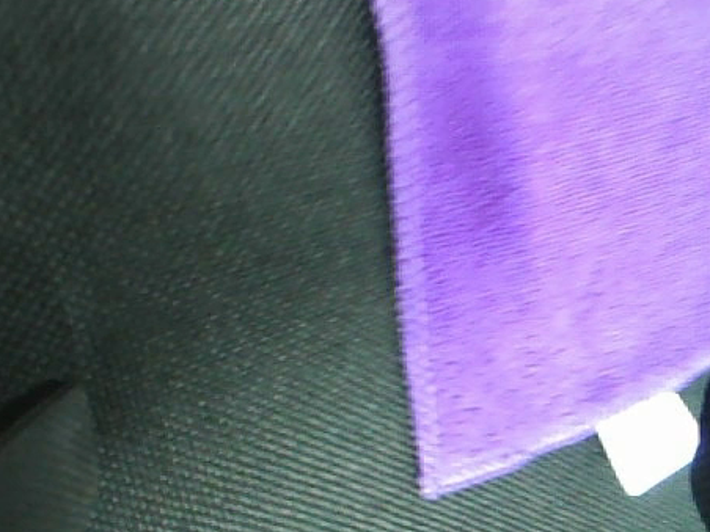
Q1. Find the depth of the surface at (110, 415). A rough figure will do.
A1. 13 centimeters.

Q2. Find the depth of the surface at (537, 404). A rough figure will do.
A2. 18 centimeters.

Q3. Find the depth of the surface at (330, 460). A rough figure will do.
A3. 16 centimeters.

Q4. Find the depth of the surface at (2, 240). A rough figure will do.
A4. 12 centimeters.

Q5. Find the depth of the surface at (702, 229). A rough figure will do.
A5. 20 centimeters.

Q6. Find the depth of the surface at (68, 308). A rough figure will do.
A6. 13 centimeters.

